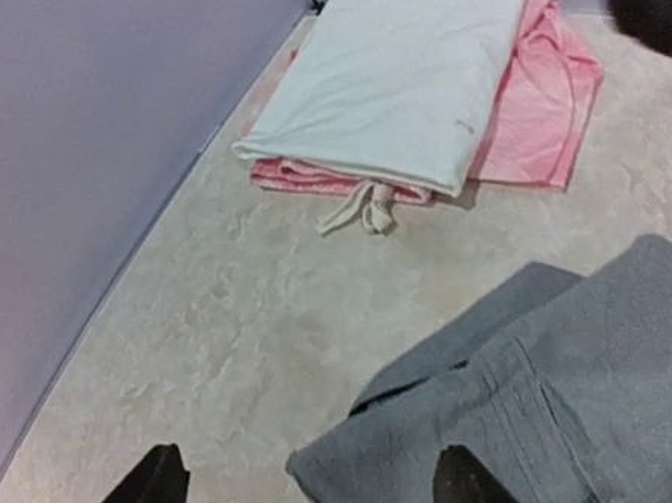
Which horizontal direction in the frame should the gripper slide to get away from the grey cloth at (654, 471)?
Left
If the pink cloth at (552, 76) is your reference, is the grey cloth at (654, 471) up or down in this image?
Down
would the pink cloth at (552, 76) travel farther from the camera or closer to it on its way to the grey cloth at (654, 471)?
Closer
